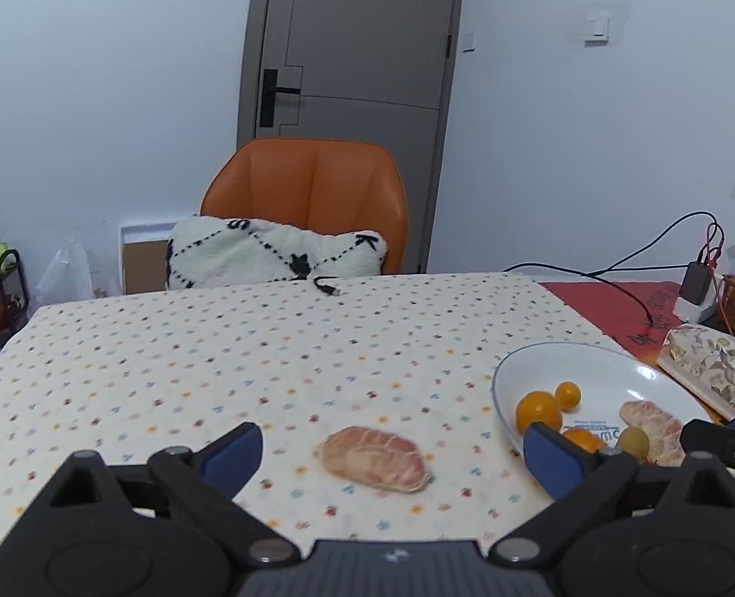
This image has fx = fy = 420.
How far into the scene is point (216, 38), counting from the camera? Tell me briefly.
In this image, the depth of point (216, 38) is roughly 133.0 cm.
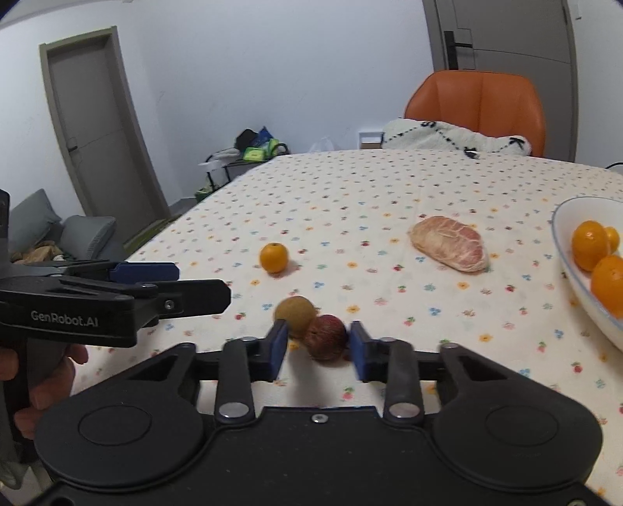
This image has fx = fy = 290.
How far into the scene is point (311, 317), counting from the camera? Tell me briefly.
In this image, the depth of point (311, 317) is roughly 17.2 cm.
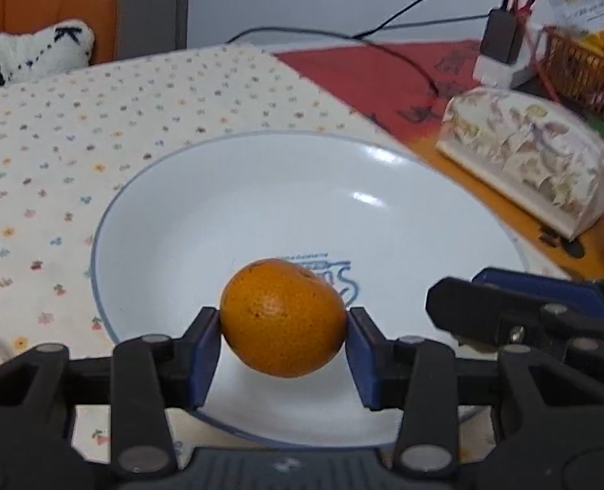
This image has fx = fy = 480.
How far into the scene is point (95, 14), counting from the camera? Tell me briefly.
In this image, the depth of point (95, 14) is roughly 67.0 cm.
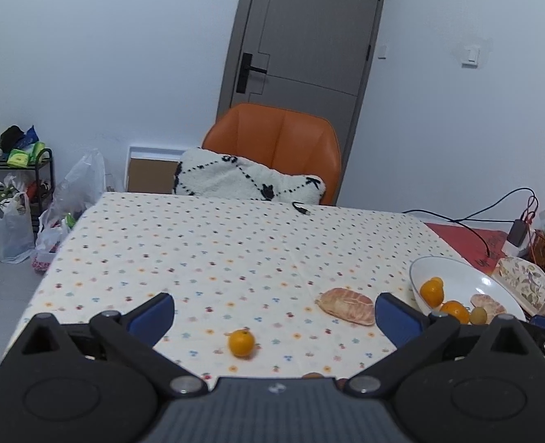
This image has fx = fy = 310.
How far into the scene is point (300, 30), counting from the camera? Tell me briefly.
In this image, the depth of point (300, 30) is roughly 152.8 cm.
